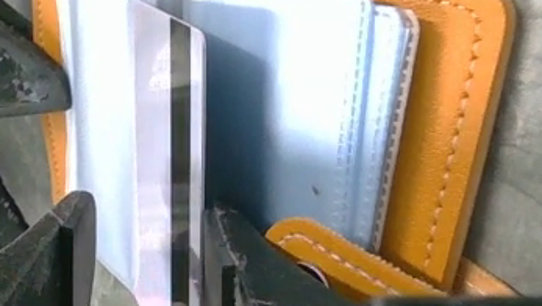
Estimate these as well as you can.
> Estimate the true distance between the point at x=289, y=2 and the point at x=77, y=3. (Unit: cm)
They're about 9.3 cm apart.
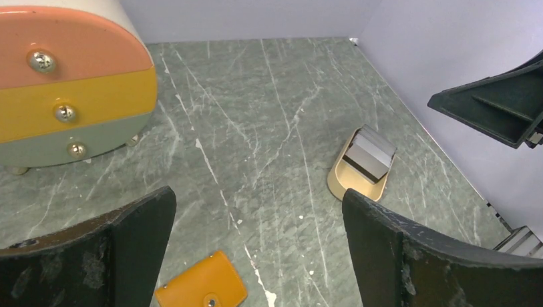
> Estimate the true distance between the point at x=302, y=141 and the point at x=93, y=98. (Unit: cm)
They're about 39.5 cm apart.
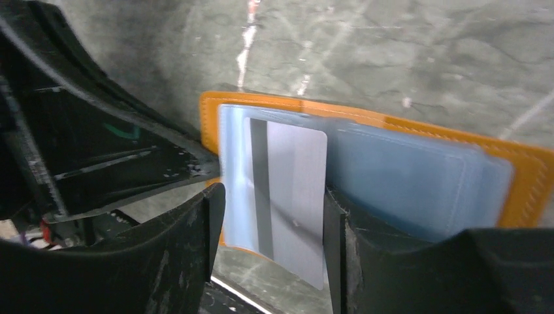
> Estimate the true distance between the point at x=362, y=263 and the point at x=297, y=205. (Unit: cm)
They're about 8.1 cm apart.
